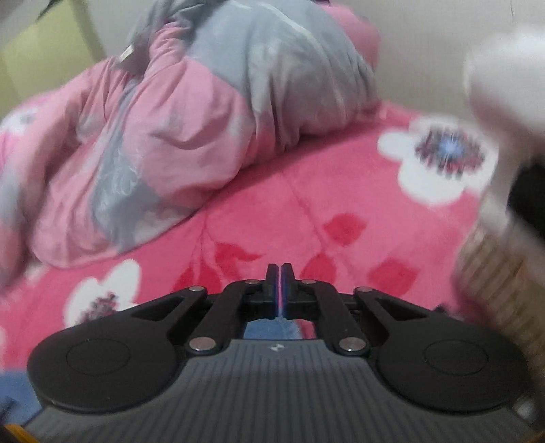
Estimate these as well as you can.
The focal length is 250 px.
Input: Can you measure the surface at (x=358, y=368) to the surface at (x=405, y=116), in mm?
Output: My estimate is 491 mm.
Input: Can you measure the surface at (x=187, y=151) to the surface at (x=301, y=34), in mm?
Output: My estimate is 235 mm.
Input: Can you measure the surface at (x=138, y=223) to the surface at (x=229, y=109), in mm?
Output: My estimate is 221 mm.
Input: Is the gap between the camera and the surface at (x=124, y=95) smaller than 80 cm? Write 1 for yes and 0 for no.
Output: 1
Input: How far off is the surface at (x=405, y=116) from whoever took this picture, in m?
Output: Estimated at 0.423 m.
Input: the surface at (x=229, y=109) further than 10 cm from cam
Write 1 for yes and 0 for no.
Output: 1
